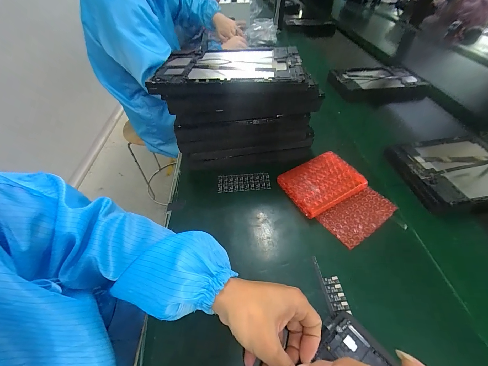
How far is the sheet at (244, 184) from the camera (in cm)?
39.8
